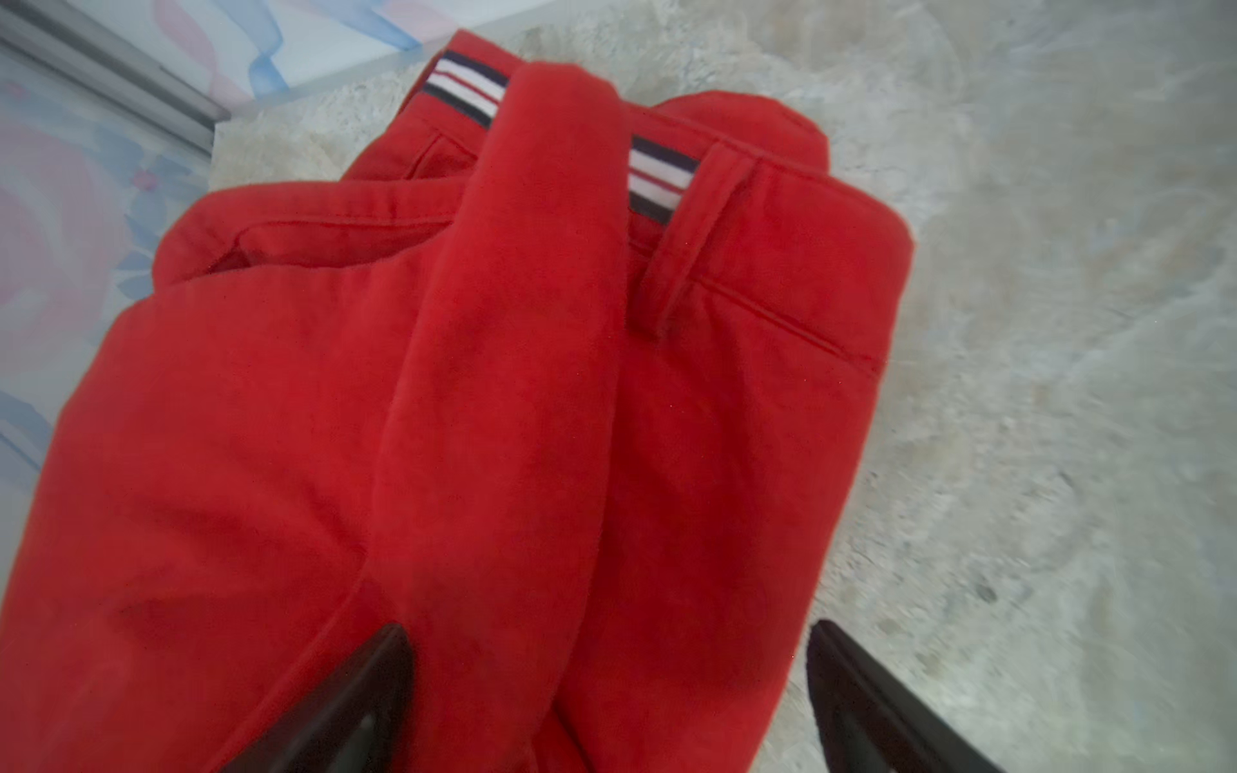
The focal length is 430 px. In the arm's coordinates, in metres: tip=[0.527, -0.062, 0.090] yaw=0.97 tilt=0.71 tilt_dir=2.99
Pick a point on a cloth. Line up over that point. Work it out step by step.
Cloth: pixel (479, 395)
Going straight down, the gripper lands at: (673, 572)
Error right in the picture ≈ -0.025 m
Error up in the picture ≈ 0.051 m
Picture right, in the arm's axes = (cos(yaw), sin(yaw)) = (cos(0.97), sin(0.97)) = (0.565, 0.825)
Picture up, in the arm's axes = (-sin(yaw), cos(yaw)) = (-0.825, 0.565)
Move = error right * picture right + error up * picture up = -0.025 * (0.565, 0.825) + 0.051 * (-0.825, 0.565) = (-0.056, 0.008) m
Target = tip + move = (0.527, -0.062) + (-0.056, 0.008) = (0.471, -0.054) m
Distance to move = sqrt((-0.056)^2 + 0.008^2) = 0.057 m
Already lined up (within 0.02 m)? 0.057 >= 0.02, so no
